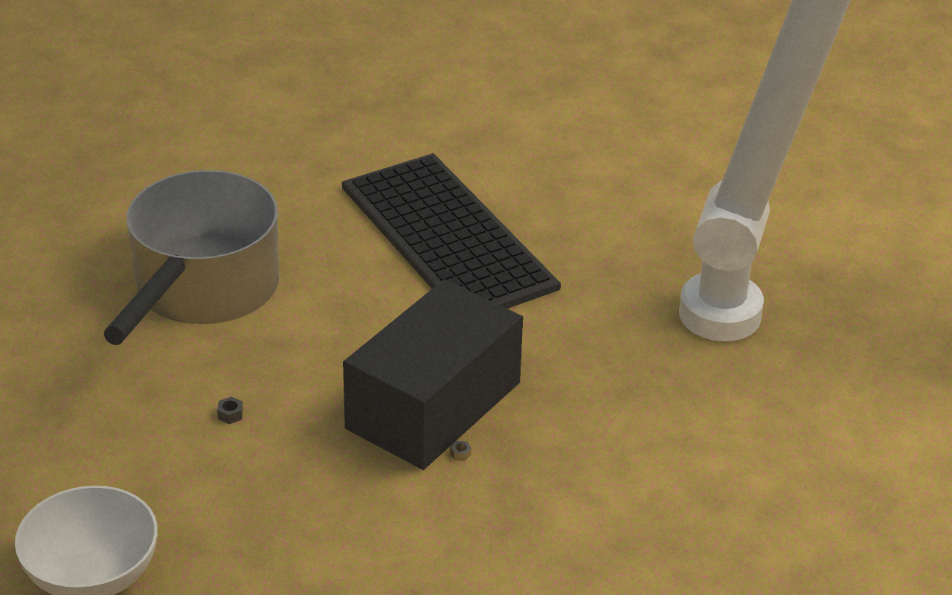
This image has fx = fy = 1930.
1. Give me the range from the camera to the bowl seen at (87, 541). Use meters.
1.91 metres
2. Give me the range from the camera to the spot at (805, 526). Use meters.
1.95 metres
3. Give me the range from the camera to the spot at (845, 403). Use meters.
2.10 metres
4. Give me the range from the camera to the keyboard seen at (449, 232). Use meters.
2.30 metres
5. Give me the range from the camera to the nut seen at (460, 447). Use meters.
2.03 metres
